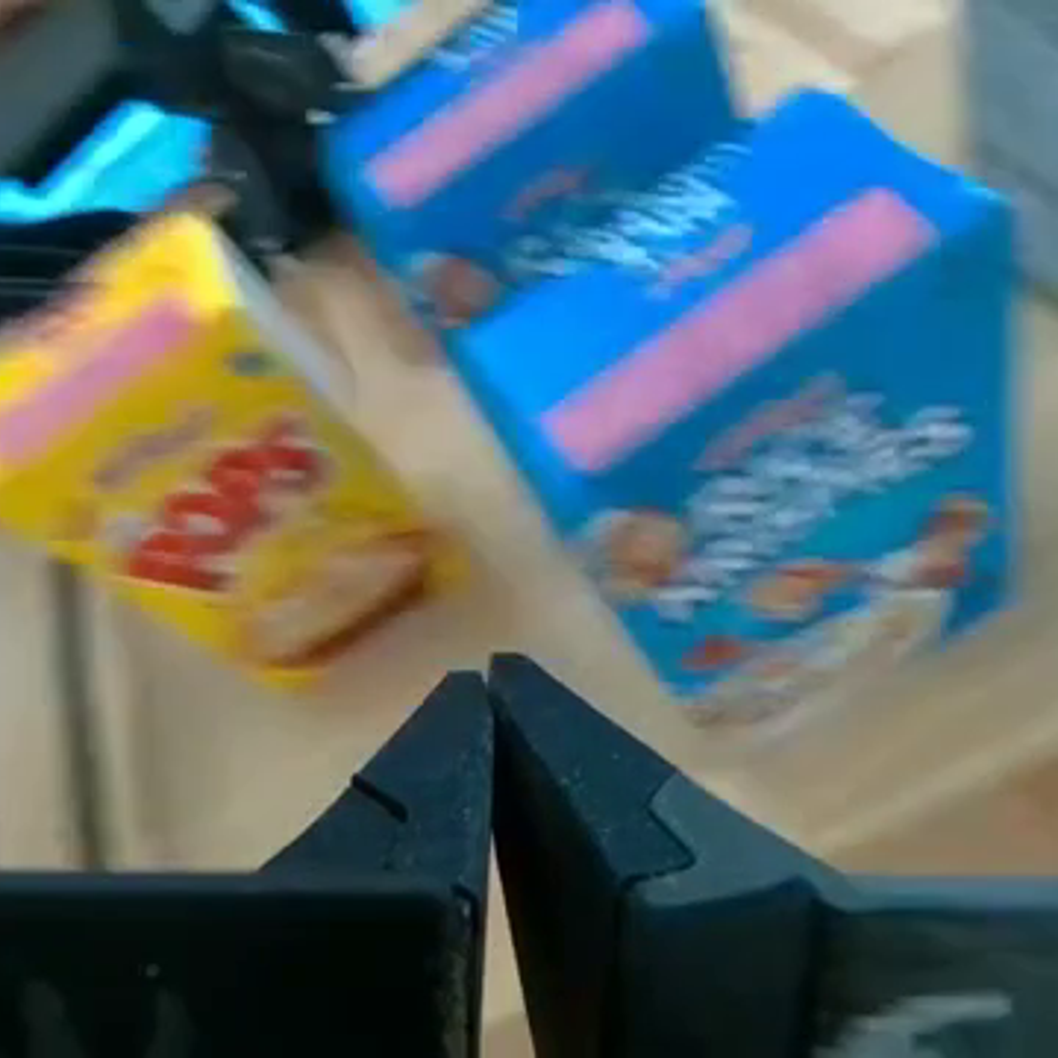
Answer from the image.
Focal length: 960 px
How wide does the blue cereal box at x=739, y=380 measure? A rough figure will do.
~0.07 m
Can the hand, opened 0.03 m, get around the yellow cereal box at x=163, y=456?
no
Based on this photo, what's the distance between the blue cereal box at x=739, y=380 and the yellow cereal box at x=163, y=456? A rough figure will do.
~0.13 m
